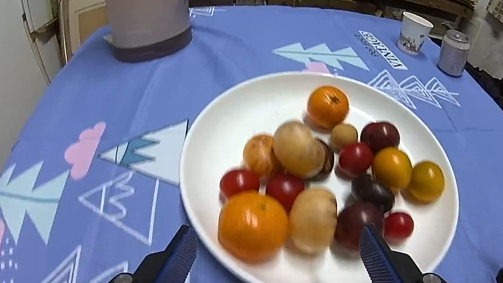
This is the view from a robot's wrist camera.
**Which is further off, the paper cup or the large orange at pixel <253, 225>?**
the paper cup

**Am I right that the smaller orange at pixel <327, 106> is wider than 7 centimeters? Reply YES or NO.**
NO

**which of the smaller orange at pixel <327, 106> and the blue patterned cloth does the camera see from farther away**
the blue patterned cloth

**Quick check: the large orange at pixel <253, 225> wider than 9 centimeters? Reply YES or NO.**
NO

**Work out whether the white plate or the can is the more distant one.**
the can

